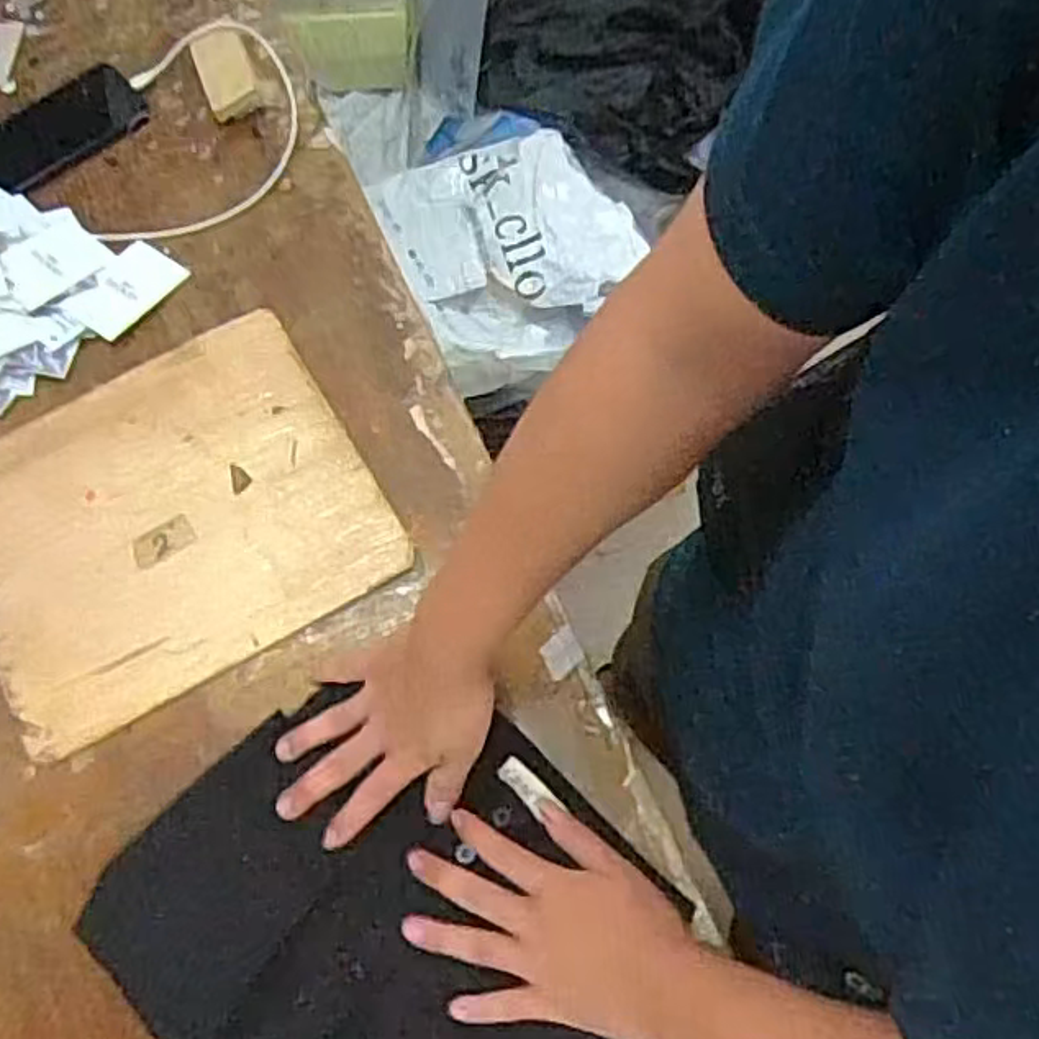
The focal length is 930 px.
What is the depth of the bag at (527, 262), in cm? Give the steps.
Opposite edges: (455, 151), (558, 358)
Physical size ≈ 26.7 cm
Apparent size = √((558 - 455)² + (358 - 151)²) = 231 px
Depth = focal length · physical size / apparent size = 930 · 26.7 / 231 = 107.5 cm
